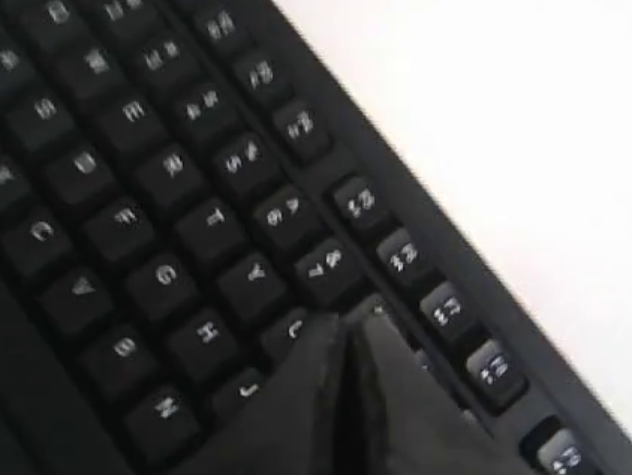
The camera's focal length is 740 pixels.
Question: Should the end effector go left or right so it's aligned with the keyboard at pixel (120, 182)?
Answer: left

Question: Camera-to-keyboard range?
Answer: around 7.9 inches

